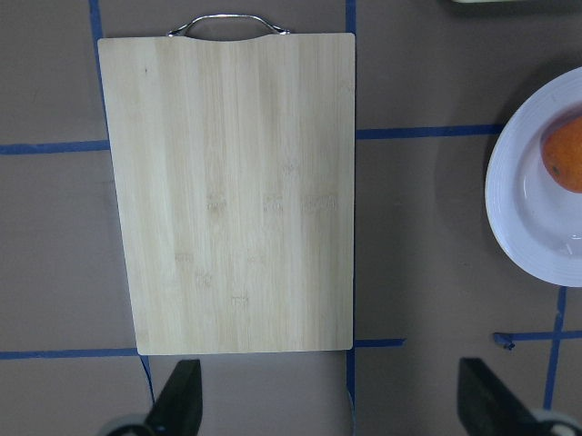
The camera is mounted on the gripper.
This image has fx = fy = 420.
In the camera picture, the jaws need to travel toward the orange by going up.
Counting only the direction the gripper points, the orange is ahead of the jaw tips by 9.6 inches.
Ignoring sideways offset, the plate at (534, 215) is ahead of the fingertips along the gripper's pointing direction by 11.0 inches.
The side offset from the fingertips to the plate works out to 9.2 inches right.
In the gripper frame, the vertical correction needed to align with the plate is 1.2 inches up.
Measured sideways from the fingers, the position of the orange is 9.3 inches right.
